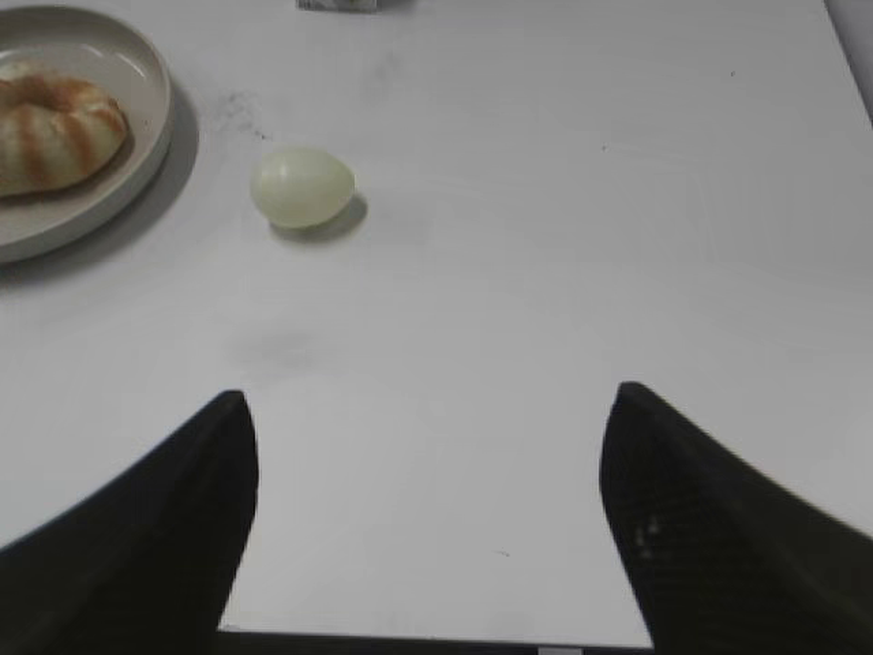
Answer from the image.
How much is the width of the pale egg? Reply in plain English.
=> From the image, the width of the pale egg is estimated at 2.3 inches.
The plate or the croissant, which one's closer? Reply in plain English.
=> When the croissant and the plate are compared by distance to the camera, the closer is the croissant.
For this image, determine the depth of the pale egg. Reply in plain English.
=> The range from the camera to the pale egg is 14.9 inches.
